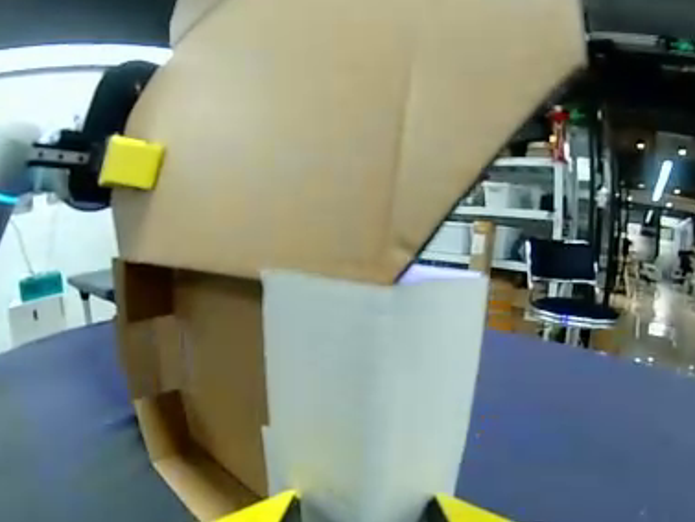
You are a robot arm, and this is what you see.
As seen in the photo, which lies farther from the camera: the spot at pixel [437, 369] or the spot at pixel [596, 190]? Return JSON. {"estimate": "spot at pixel [596, 190]"}
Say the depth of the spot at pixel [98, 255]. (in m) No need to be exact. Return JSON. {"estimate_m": 2.4}
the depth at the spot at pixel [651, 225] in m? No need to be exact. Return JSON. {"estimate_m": 3.6}
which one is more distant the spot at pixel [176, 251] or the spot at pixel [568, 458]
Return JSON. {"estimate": "spot at pixel [568, 458]"}
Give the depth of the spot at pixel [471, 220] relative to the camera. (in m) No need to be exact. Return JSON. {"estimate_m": 2.8}
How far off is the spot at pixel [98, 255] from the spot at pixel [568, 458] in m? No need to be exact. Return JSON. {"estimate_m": 2.9}
